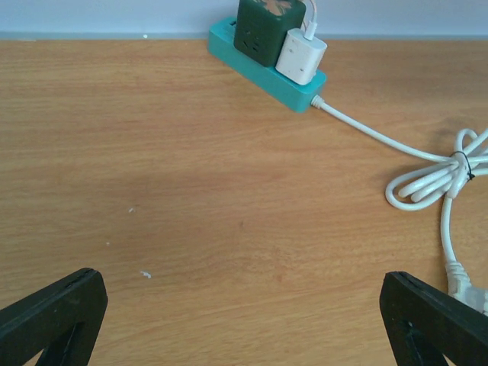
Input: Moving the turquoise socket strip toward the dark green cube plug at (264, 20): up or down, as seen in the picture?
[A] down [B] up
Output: [B] up
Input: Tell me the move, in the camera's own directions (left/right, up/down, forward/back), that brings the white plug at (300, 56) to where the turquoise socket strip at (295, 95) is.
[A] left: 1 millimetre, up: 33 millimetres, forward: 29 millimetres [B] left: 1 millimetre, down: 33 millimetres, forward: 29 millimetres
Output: [B] left: 1 millimetre, down: 33 millimetres, forward: 29 millimetres
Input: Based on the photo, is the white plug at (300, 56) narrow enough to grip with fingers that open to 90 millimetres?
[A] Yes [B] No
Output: [A] Yes
